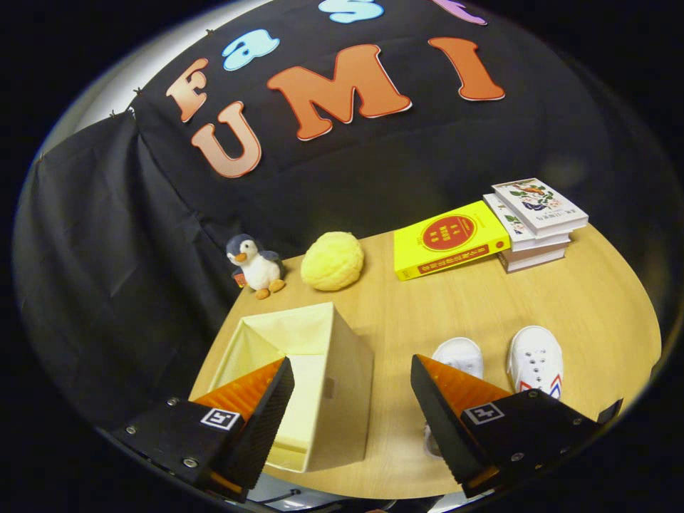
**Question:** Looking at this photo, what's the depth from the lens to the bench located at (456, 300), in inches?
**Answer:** Approximately 15.8 inches.

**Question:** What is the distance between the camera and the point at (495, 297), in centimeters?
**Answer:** Approximately 36.1 centimeters.

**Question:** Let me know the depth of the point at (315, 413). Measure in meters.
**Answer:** Approximately 0.175 meters.

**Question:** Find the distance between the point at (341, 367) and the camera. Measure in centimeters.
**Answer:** Approximately 25.8 centimeters.

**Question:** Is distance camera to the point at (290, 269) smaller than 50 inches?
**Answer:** Yes.

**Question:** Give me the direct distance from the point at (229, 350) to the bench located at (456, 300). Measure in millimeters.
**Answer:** Approximately 419 millimeters.

